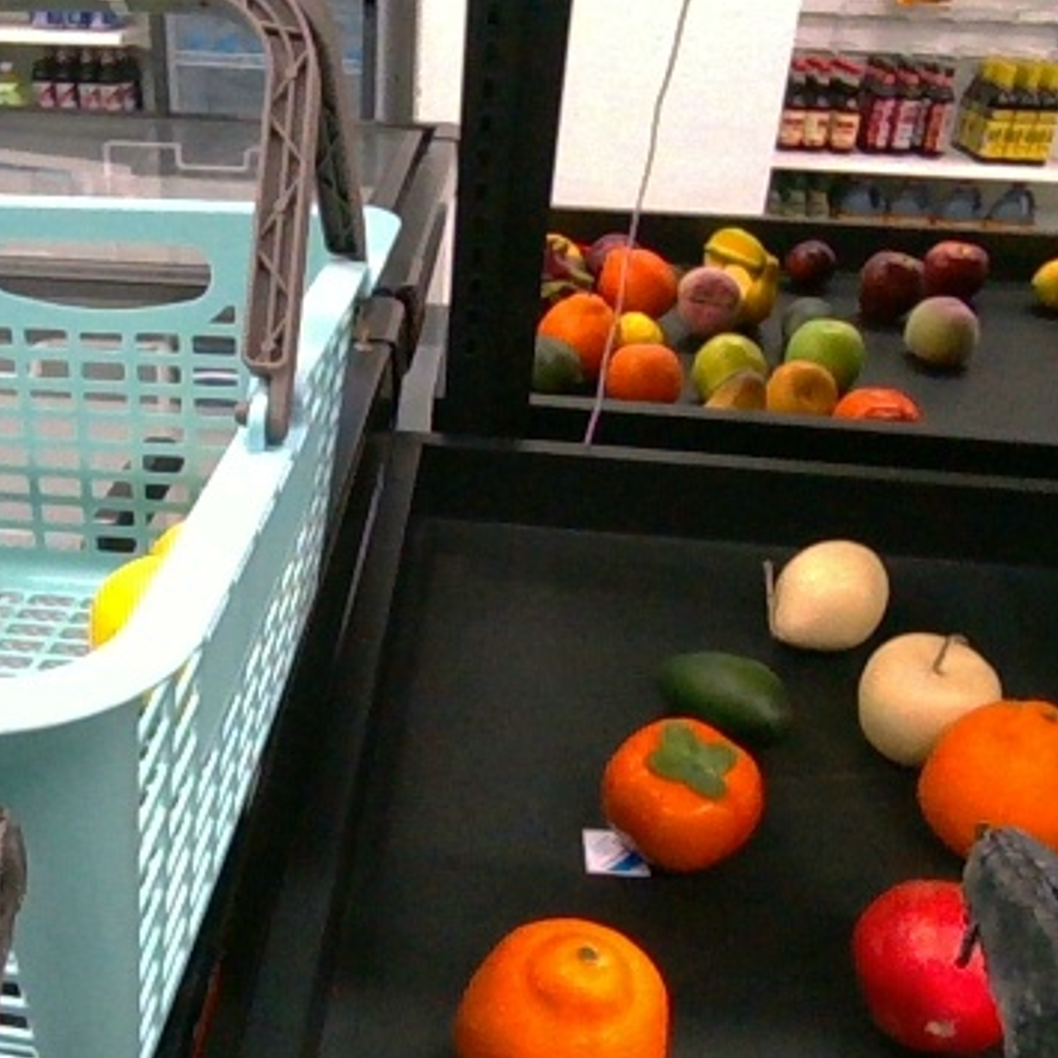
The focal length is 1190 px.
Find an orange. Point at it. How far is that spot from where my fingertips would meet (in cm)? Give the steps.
Where the fingertips would meet: at (491, 857), depth ≈ 10.2 cm
Orange: at (563, 1008), depth ≈ 48.4 cm
Ahead = object depth − fingertip depth = 48.4 − 10.2 = 38.2 cm
Right of the fingertips ≈ 6.3 cm
Down from the fingertips ≈ 14.3 cm
Straight-line distance = √(ahead² + right² + down²) = √(38.2² + 6.3² + 14.3²) = 41.3 cm
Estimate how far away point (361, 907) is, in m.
0.634
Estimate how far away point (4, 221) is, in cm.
53.1
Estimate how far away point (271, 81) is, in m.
0.306
